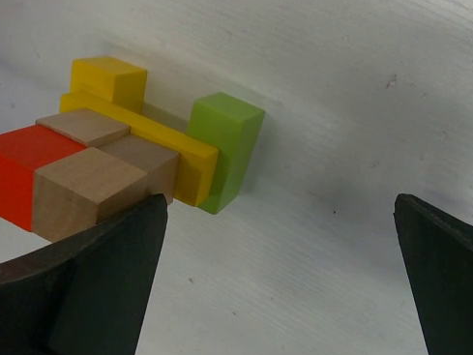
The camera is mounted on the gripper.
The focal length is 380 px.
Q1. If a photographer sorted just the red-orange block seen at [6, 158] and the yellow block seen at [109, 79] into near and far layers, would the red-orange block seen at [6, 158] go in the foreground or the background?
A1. the foreground

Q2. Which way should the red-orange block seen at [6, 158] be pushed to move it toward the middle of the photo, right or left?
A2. right

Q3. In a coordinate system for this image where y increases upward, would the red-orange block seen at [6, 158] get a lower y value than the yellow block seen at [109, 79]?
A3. yes

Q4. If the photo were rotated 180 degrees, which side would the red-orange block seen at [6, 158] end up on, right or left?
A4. right

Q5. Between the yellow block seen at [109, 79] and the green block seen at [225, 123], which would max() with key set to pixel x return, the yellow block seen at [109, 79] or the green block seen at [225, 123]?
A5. the green block

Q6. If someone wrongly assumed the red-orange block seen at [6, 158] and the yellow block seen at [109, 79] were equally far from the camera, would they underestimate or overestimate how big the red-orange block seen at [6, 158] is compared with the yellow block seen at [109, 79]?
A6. overestimate

